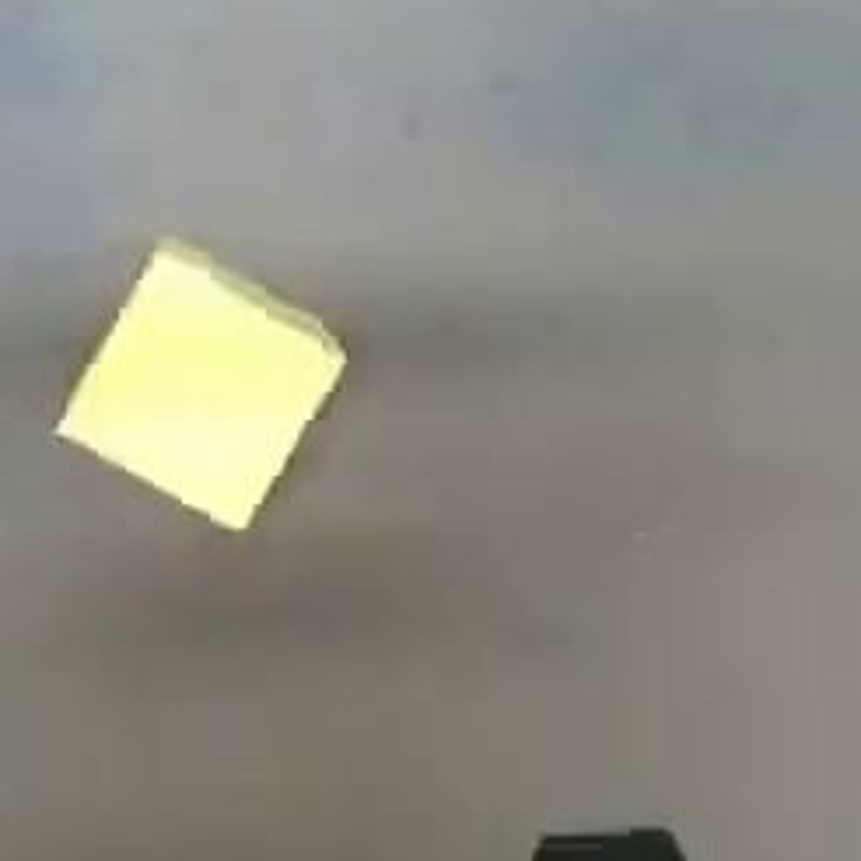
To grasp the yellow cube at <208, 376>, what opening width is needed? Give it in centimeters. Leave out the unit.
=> 6.1
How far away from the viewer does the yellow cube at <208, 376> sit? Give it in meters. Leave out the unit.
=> 0.382
